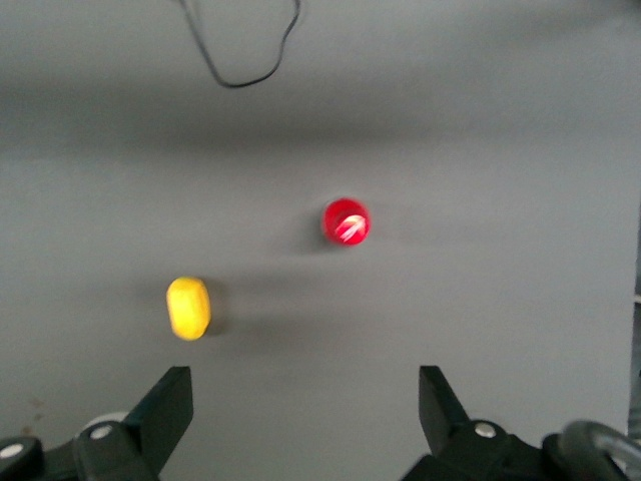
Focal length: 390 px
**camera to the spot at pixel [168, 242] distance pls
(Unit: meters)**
~0.518 m

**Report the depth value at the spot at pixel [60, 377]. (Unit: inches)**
~21.2 in

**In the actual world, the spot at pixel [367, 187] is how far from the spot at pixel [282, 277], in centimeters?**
~16.6 cm

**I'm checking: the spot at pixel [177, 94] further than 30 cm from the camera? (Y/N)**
Y

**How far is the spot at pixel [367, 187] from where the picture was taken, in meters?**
~0.517 m

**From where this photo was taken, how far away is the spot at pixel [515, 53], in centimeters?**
~50.2 cm

